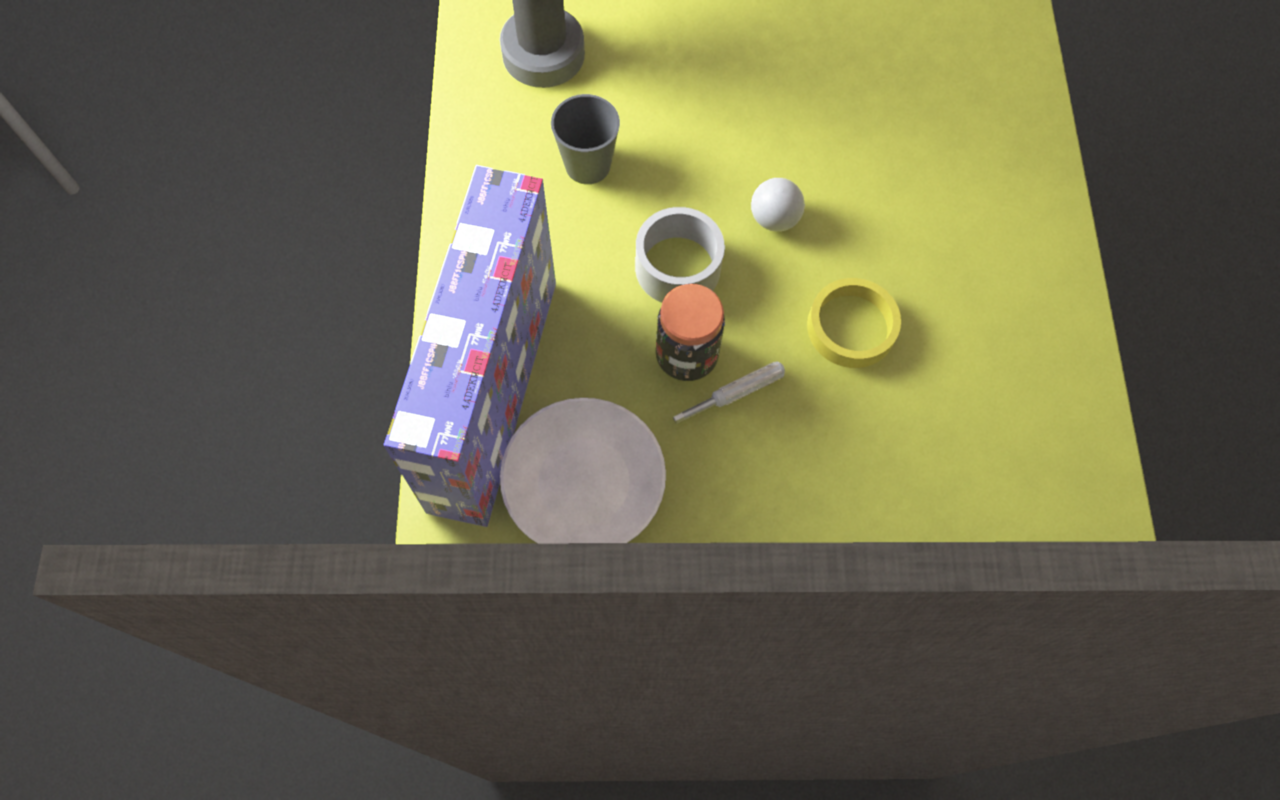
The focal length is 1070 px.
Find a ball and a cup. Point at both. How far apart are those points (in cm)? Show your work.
Ball: at (778, 204), depth ≈ 111.7 cm
Cup: at (586, 131), depth ≈ 118.0 cm
Offset in the image plane ≈ 22.4 cm
Depth offset = 118.0 − 111.7 = 6.3 cm
Total distance = √(offset in the image plane² + depth offset²) = √(22.4² + 6.3²) = 23.3 cm
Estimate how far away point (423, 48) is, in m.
2.421
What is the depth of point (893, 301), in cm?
110.7
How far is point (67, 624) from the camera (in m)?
1.922
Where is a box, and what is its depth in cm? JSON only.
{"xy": [476, 349], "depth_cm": 89.1}
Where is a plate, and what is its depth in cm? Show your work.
Position in the image: (582, 474)
Opposite edges: (501, 470), (664, 470)
Size in pixels = 664 − 501 = 163 px
Real size ≈ 15.8 cm
Depth = focal length × real size / size in pixels = 1070 × 15.8 / 163 = 103.7 cm
